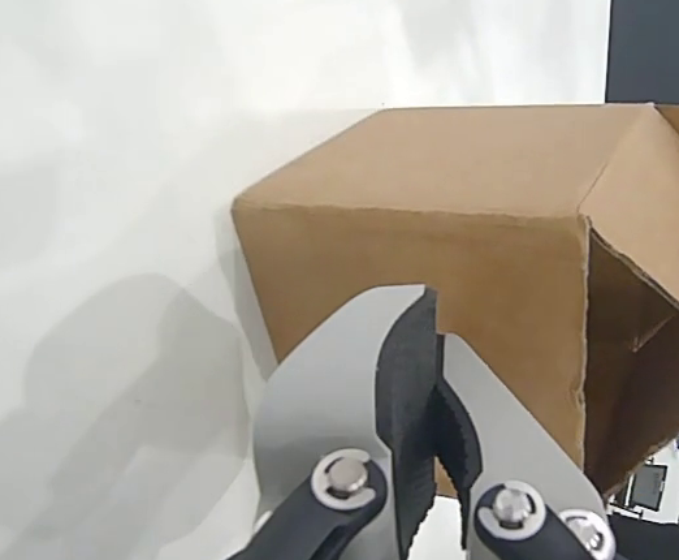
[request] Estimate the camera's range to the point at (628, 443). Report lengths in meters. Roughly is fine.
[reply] 0.17 meters
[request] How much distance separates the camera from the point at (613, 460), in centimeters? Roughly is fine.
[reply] 17 centimeters
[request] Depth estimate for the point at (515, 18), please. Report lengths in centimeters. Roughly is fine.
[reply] 31 centimeters
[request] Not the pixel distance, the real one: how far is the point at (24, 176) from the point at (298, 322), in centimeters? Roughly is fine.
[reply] 7 centimeters
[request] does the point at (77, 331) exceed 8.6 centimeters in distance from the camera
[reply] yes
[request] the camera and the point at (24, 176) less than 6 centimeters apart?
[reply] no
